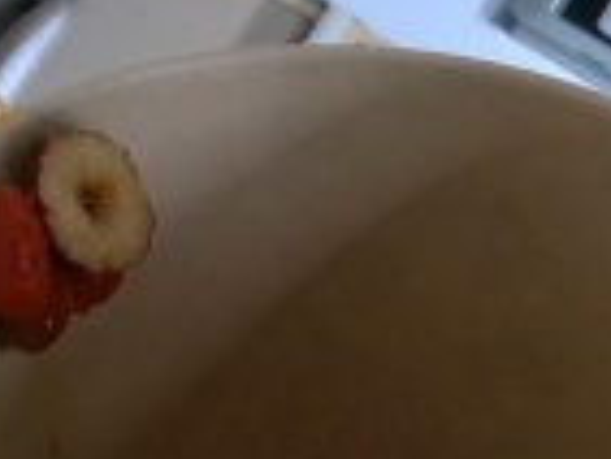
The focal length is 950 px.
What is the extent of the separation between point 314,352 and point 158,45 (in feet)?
4.548

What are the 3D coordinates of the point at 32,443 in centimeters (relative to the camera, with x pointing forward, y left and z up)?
(9.6, 2.8, -2.2)

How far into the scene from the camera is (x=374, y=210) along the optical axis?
4.77 inches

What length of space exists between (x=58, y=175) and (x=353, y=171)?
4.1 cm

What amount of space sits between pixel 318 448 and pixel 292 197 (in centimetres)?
4.6

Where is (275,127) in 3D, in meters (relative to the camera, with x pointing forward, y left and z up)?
(0.110, 0.004, 0.012)

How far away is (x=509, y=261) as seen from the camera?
0.114 meters

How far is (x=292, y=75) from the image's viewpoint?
0.346ft

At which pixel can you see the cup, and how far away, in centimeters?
(530,322), 11.4 centimeters

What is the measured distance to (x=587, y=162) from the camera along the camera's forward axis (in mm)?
98

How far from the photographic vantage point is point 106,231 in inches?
3.64

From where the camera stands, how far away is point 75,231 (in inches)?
3.53

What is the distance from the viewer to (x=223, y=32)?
1472mm

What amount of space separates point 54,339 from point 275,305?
4.1 centimetres

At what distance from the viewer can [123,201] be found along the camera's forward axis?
3.70 inches
